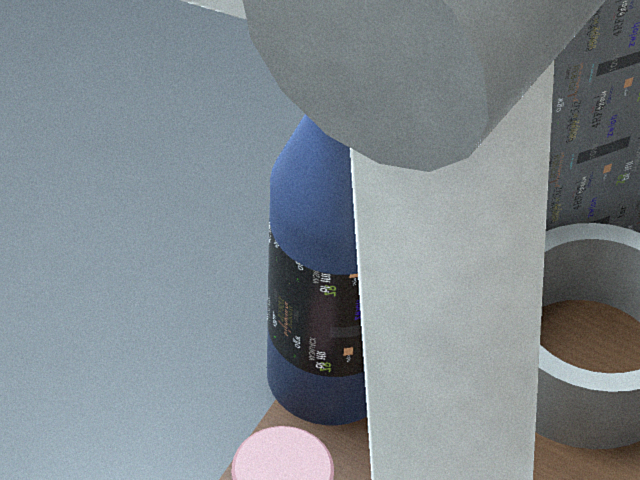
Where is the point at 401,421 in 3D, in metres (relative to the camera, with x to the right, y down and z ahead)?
(0.021, 0.047, 0.458)

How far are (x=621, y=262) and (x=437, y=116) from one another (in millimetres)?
510

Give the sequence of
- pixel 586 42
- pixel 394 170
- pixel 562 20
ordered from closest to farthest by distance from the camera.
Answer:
pixel 562 20
pixel 394 170
pixel 586 42

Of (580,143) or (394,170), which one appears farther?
(580,143)

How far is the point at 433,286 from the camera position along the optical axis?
412 mm

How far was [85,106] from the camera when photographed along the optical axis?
0.944m

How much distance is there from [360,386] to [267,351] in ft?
0.160

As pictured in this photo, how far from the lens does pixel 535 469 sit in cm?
81.4

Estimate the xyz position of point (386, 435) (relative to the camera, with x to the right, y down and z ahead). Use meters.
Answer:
(0.017, 0.051, 0.469)

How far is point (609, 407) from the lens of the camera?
31.28 inches

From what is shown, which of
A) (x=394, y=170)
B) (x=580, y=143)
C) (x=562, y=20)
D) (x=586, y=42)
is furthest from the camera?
(x=580, y=143)

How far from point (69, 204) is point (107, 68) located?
96mm

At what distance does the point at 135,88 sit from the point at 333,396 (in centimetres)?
23.6

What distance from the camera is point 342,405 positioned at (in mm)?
813

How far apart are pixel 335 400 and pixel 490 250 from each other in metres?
0.411

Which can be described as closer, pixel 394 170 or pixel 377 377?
pixel 394 170

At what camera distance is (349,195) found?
0.706 metres

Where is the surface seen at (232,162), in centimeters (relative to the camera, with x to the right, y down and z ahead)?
(-4.5, -4.0, 92.4)

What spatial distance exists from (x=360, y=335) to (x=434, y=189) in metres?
0.387

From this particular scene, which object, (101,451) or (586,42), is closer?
(586,42)

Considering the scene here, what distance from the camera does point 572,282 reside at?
86.3 cm

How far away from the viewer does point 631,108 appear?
31.63 inches

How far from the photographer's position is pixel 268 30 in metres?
0.366
